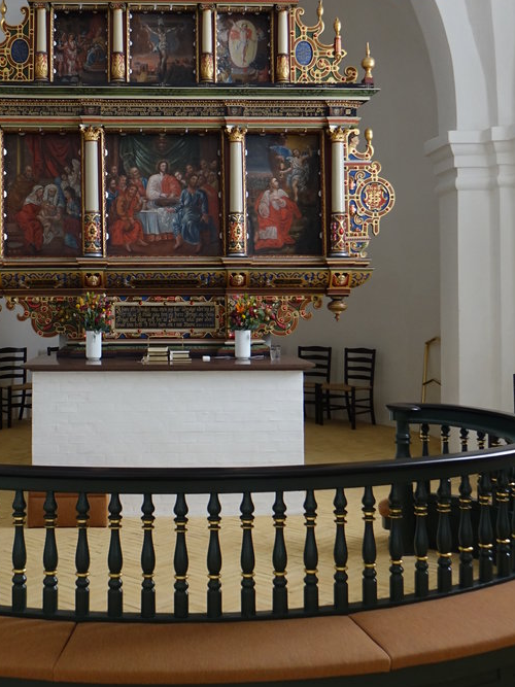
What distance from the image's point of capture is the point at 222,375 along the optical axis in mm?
8538

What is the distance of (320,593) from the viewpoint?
6.09m

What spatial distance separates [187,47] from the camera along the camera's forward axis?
958 cm

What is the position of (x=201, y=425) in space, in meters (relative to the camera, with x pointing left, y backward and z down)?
(0.49, -8.57, 0.71)

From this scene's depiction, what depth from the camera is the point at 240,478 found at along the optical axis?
4346 millimetres

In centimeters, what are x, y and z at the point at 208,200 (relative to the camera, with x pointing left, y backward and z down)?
(49, -966, -142)

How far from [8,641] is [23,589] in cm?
31

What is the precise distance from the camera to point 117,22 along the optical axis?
9286 mm

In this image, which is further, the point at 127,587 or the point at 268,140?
the point at 268,140

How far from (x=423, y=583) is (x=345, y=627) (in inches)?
20.8

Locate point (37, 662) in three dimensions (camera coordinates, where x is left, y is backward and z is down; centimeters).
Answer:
(88, -399, 127)

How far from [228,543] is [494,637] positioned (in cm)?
315

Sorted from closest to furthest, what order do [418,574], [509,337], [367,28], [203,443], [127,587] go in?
1. [418,574]
2. [127,587]
3. [203,443]
4. [509,337]
5. [367,28]

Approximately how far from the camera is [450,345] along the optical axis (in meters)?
11.1

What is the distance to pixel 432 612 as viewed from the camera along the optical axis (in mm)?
4636

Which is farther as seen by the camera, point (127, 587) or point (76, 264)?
point (76, 264)

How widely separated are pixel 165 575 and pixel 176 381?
8.27ft

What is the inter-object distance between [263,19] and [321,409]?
5717mm

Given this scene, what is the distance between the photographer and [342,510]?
4565 millimetres

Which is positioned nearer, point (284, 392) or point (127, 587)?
point (127, 587)

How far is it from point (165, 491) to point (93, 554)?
2472mm

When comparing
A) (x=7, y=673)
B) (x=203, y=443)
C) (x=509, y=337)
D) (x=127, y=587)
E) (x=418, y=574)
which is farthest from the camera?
(x=509, y=337)

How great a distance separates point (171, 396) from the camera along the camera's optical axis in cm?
851
